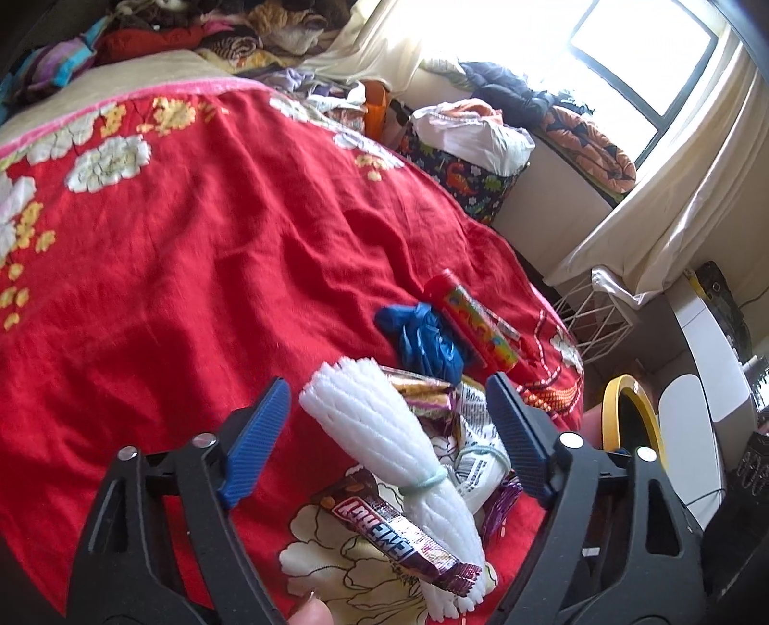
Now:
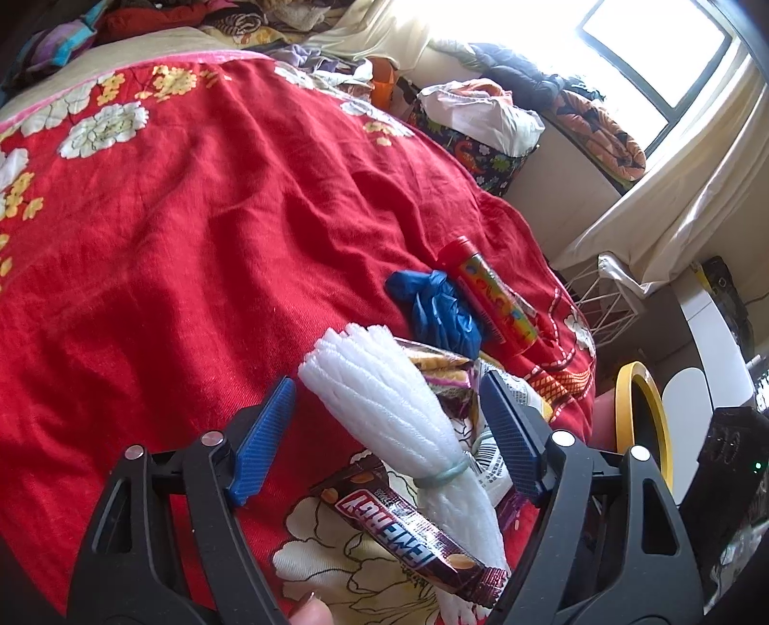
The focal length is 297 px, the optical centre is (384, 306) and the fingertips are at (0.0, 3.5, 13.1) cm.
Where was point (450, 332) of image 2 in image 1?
[433, 360]
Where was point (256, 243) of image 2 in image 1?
[258, 285]
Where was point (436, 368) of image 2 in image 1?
[419, 392]
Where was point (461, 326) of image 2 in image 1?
[443, 354]
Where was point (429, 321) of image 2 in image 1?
[414, 351]
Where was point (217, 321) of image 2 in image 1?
[228, 356]
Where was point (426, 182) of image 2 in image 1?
[414, 215]
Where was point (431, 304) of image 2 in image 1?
[416, 335]
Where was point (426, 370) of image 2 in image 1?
[410, 395]
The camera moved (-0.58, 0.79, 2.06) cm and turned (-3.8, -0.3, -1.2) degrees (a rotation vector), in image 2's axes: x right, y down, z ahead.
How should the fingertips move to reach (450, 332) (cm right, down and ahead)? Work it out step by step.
Match in image 1: (433, 360)
Lens distortion: small
With the camera's turn undone = (433, 360) rotated by (3.8, 0.3, 1.2) degrees = (433, 341)
Disparity in x = 433 - 450 = -17 px
Pixels from centre = 433 - 384 = 49 px
Depth = (focal length * move right - pixels from centre * move ahead) / disparity = (297 * (-0.58) - 49 * 2.06) / (-17) = (-172.26 - 100.94) / (-17) = -273.2 / (-17) = 16.1 cm
Right of the camera ~ 3.7 cm
Down from the camera ~ 1.5 cm
Offset = (right, down, depth) - fingertips = (3.7, 1.5, 16.1) - (0.0, 3.5, 13.1) = (3.7, -2.0, 3.0) cm
Between the fingers? no
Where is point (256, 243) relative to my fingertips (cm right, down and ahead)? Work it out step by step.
Match in image 1: (258, 285)
Lens distortion: too large to triangulate
Depth ~ 13.8 cm
Right of the camera ~ -6.5 cm
Down from the camera ~ -3.2 cm
Offset = (right, down, depth) - fingertips = (-6.5, -3.2, 13.8) - (0.0, 3.5, 13.1) = (-6.5, -6.7, 0.7) cm
Between the fingers? no
